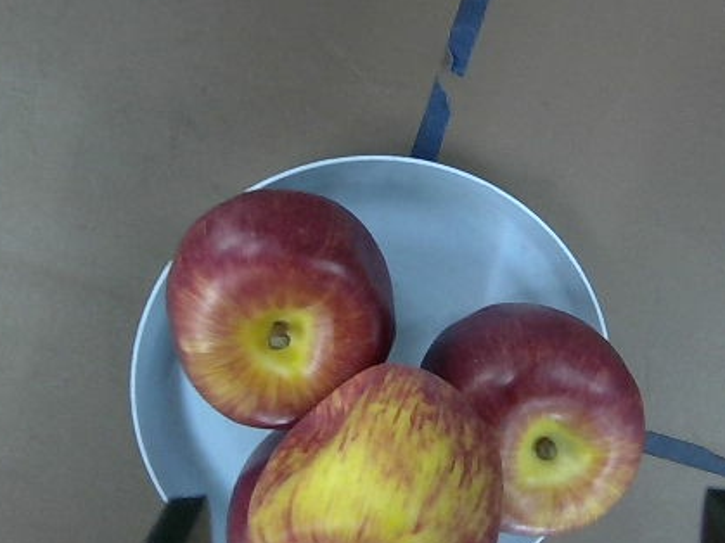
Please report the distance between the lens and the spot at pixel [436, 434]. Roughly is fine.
8 in

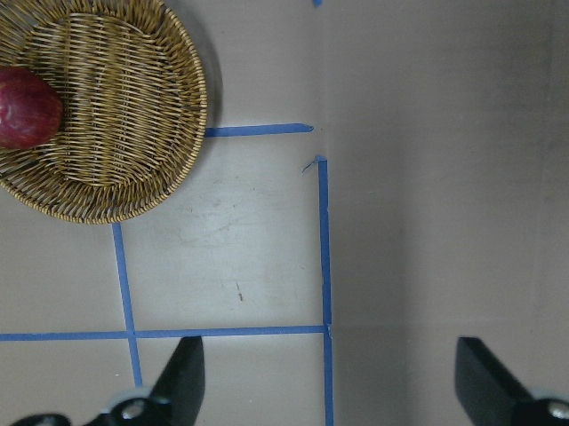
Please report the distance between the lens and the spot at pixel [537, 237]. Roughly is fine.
18 in

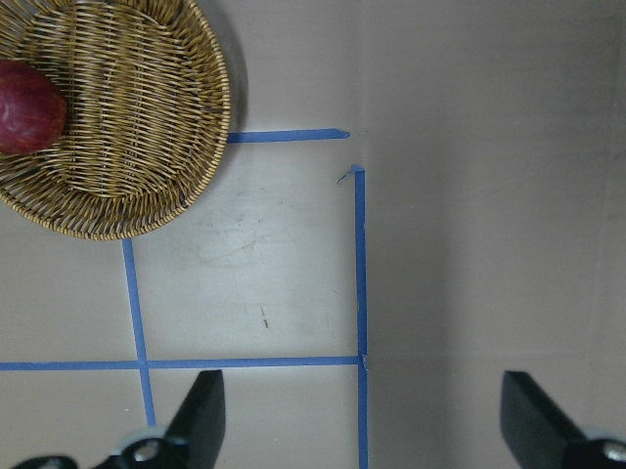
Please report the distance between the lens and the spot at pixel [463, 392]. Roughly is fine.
20 in

